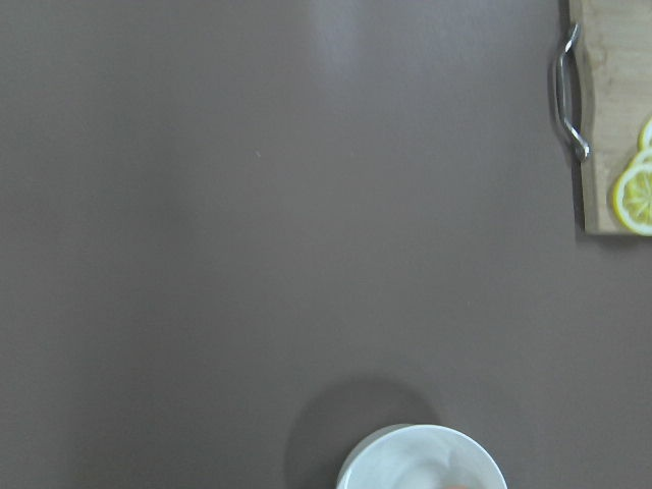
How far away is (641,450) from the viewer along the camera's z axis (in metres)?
0.376

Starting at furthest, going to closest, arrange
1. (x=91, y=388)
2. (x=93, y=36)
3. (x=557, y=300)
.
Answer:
1. (x=557, y=300)
2. (x=93, y=36)
3. (x=91, y=388)

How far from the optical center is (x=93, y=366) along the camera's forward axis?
0.318m

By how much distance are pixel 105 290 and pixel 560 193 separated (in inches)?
13.95

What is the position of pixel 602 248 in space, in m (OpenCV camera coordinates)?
(0.225, 0.001, 0.386)

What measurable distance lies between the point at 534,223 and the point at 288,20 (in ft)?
0.817

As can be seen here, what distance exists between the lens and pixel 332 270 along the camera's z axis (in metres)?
0.350

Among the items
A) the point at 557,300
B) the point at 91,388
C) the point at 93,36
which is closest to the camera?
the point at 91,388

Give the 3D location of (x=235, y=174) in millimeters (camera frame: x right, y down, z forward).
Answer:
(-66, -53, 345)

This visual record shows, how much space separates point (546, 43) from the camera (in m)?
0.396

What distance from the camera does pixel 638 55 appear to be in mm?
389

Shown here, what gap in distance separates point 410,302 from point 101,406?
22.7 centimetres

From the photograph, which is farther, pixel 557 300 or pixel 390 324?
pixel 557 300

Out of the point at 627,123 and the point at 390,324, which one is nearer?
the point at 390,324

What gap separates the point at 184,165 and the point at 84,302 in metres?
0.116

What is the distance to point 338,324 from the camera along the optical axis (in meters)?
0.347

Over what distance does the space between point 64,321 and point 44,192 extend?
8.9 centimetres

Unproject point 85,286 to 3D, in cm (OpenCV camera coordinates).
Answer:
(-16.4, 2.7, 32.2)

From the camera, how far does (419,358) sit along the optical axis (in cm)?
35.4

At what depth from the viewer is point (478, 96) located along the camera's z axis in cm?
38.1

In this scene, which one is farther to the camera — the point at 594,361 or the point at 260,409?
the point at 594,361

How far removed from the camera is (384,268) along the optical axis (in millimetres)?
356

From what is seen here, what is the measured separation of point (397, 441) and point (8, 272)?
0.292 m
